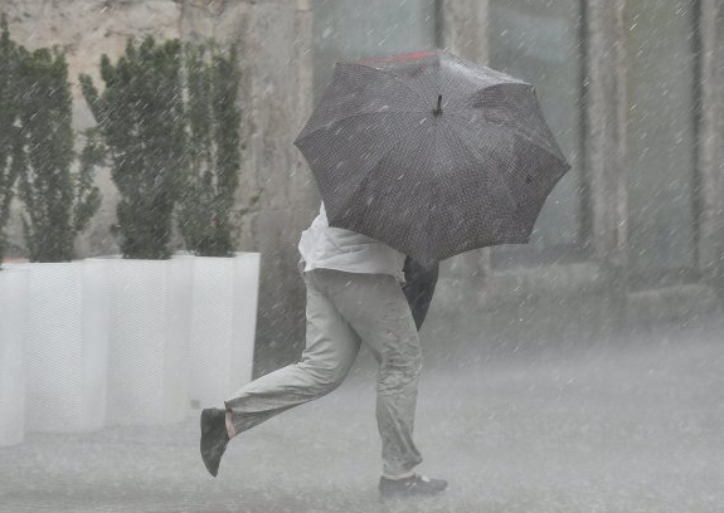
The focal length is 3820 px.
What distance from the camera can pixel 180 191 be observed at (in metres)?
19.9

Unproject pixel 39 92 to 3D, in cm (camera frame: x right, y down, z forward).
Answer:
(-154, -79, 1828)

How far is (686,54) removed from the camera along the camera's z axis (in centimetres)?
3367

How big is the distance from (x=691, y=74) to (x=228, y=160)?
13633 mm

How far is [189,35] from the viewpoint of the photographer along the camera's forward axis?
23353 millimetres

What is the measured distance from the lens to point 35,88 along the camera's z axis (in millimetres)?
18261

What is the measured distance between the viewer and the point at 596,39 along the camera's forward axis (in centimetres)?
3012

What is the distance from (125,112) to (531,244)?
402 inches

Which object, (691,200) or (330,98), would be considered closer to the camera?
(330,98)

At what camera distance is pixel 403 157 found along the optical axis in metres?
13.9

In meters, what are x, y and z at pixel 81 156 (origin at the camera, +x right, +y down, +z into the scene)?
(-1.42, -0.50, 19.28)

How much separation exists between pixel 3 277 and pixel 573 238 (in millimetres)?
13497

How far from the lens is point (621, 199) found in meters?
30.9

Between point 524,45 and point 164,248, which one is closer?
point 164,248

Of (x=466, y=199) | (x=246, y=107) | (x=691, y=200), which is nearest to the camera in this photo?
(x=466, y=199)

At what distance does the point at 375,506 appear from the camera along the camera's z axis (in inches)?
567

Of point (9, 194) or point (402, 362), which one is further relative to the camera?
point (9, 194)

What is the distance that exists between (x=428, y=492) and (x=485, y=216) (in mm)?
1369

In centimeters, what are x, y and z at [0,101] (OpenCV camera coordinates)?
(-169, -73, 1784)

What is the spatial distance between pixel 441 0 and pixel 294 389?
39.6ft

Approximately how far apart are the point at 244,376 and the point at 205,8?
12.5 feet

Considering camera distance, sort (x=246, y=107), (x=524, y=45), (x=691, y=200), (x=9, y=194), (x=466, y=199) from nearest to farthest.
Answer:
(x=466, y=199) < (x=9, y=194) < (x=246, y=107) < (x=524, y=45) < (x=691, y=200)

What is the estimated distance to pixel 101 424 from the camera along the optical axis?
18444 millimetres
